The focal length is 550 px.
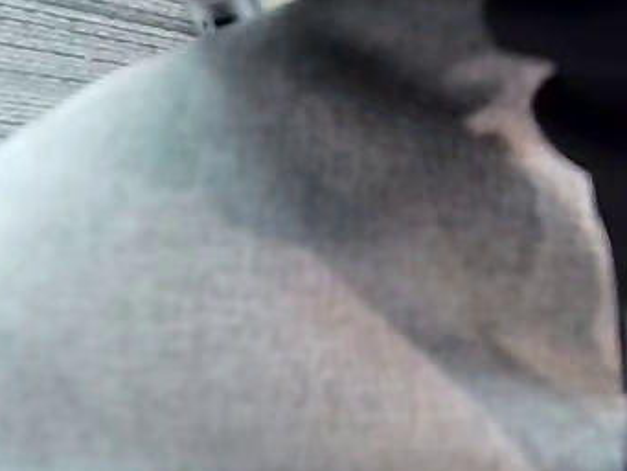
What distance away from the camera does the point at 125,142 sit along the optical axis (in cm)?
10.1

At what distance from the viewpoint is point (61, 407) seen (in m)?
0.10

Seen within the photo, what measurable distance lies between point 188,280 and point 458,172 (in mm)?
48

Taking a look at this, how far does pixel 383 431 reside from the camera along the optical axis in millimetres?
86

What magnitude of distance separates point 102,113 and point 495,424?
0.09 metres

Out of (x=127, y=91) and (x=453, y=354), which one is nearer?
(x=453, y=354)

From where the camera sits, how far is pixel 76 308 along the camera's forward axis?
3.82 inches

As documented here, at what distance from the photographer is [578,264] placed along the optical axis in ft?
0.28

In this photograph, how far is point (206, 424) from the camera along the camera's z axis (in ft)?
0.29

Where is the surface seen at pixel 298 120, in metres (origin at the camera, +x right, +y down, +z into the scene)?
(-0.002, -0.019, 0.094)

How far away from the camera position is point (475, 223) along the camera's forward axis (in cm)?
8.6

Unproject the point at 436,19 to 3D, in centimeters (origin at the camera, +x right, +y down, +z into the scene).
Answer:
(1.9, -3.4, 8.4)

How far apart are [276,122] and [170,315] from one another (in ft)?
0.12

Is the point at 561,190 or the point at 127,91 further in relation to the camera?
the point at 127,91

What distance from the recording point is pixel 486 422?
0.09m

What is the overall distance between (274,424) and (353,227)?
0.03m

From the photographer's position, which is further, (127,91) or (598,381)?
(127,91)

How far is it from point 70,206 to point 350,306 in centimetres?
4.9

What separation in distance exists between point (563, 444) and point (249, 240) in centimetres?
6.1

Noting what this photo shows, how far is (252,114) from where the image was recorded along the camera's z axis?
0.10 m

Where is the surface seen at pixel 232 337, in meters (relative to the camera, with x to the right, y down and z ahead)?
(-0.012, 0.016, 0.093)
